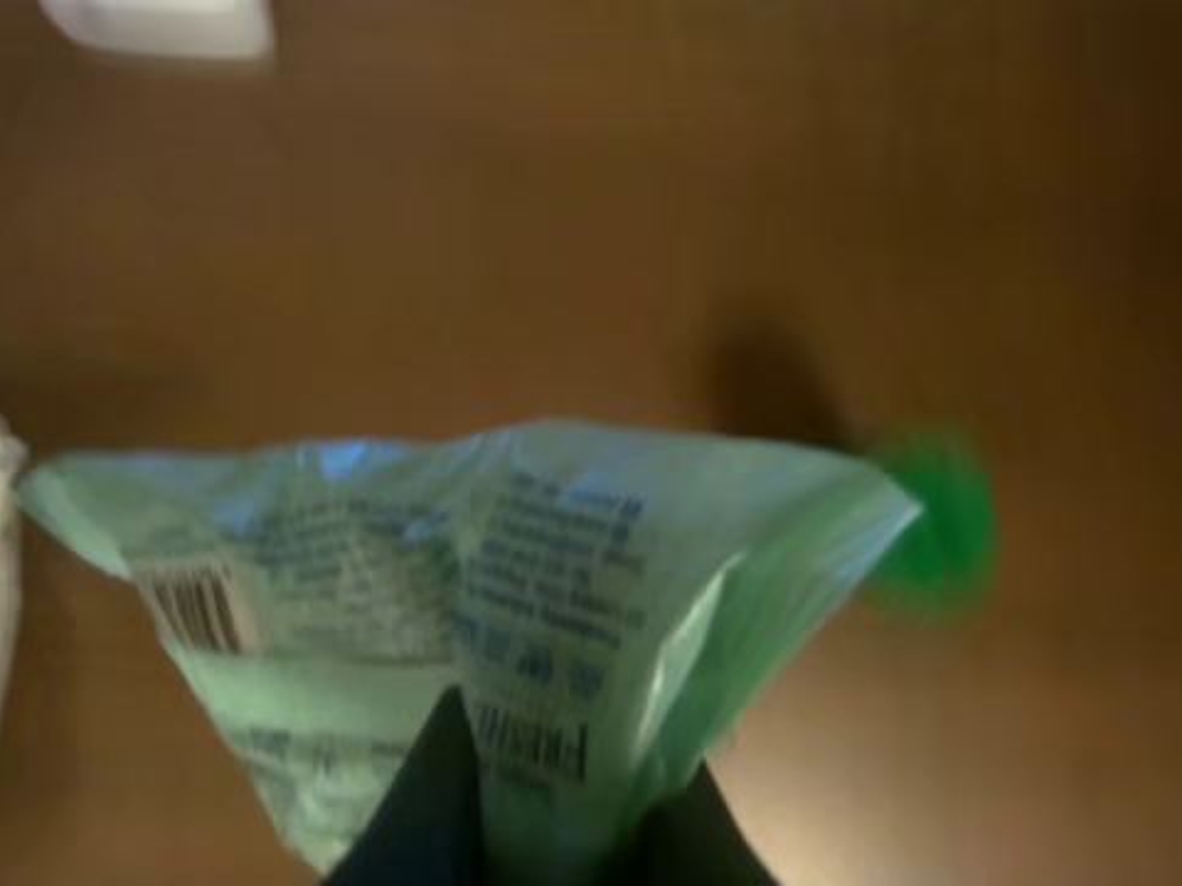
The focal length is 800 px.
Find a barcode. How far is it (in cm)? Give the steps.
Location: (190, 591)
Edges: (180, 569), (214, 651)
Span in the image = √((214 − 180)² + (651 − 569)²) = 89 px
Actual span ≈ 1.3 cm
Distance from the camera = focal length × actual span ÷ span in the image = 800 × 1.3 ÷ 89 = 11.7 cm
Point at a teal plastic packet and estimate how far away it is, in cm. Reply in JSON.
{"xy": [589, 569], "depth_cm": 7.4}
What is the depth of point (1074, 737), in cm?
43.3
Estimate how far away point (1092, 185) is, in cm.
46.1
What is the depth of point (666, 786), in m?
0.067
